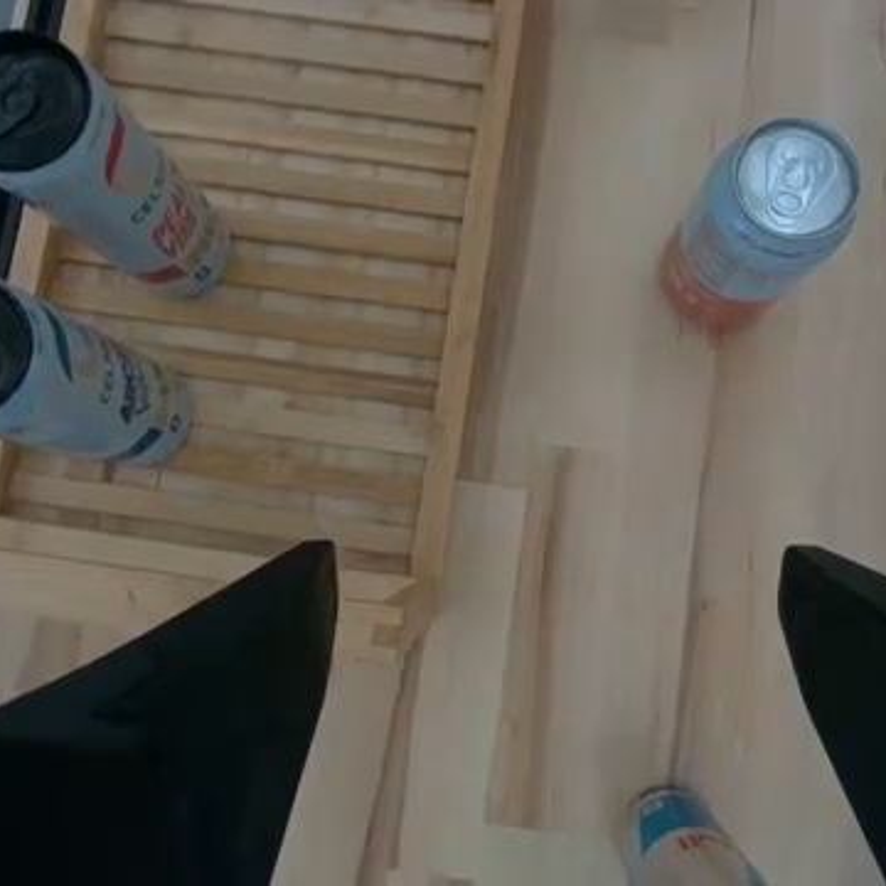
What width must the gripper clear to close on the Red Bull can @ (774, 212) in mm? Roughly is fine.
around 61 millimeters
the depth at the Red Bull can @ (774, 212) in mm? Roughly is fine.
around 325 millimeters
